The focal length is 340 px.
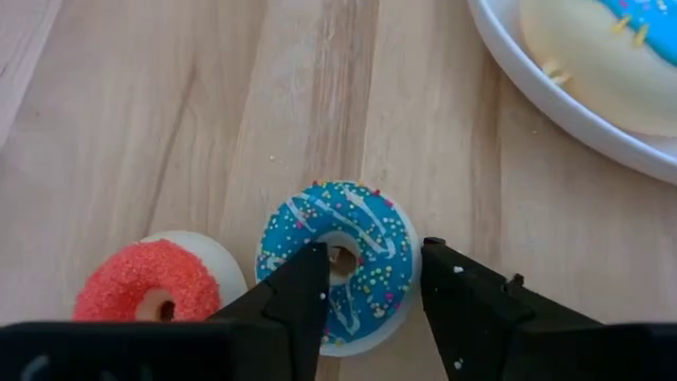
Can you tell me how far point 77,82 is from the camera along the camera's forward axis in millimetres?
117

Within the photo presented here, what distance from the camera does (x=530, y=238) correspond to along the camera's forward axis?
3.81 inches

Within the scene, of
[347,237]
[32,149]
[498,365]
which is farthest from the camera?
[32,149]

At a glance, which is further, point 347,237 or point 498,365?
point 347,237

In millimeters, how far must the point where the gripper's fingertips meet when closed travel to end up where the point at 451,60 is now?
66

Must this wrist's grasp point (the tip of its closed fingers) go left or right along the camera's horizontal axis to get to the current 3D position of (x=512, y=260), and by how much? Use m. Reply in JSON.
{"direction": "right", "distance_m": 0.038}

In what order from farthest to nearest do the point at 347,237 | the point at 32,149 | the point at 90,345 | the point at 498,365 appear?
1. the point at 32,149
2. the point at 347,237
3. the point at 498,365
4. the point at 90,345

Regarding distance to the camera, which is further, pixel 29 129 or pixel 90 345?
pixel 29 129

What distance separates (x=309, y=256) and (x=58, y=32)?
123 mm

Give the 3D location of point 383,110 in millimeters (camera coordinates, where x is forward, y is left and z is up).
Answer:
(108, -14, 26)

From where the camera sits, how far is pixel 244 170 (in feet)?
0.35

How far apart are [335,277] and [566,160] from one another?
0.250 ft

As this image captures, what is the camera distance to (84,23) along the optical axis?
0.403 feet

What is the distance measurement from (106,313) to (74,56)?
0.306 ft

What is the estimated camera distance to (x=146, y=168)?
4.26 inches

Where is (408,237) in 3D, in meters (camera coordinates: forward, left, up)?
(0.091, -0.018, -0.012)

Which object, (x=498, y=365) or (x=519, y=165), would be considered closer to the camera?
(x=498, y=365)

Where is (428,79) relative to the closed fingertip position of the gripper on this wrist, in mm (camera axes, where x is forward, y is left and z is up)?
(1, -18, 55)

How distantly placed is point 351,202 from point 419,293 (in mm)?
31

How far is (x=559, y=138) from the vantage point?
0.10 meters

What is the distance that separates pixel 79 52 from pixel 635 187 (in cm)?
18.4

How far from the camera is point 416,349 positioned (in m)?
0.09

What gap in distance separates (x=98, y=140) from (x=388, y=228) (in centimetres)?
9.8

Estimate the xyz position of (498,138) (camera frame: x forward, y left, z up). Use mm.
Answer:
(104, -48, 17)

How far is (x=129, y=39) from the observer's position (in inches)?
4.72

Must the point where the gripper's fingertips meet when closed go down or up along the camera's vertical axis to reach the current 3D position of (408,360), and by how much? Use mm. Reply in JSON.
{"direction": "down", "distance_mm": 26}

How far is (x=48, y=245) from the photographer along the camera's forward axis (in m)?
0.10
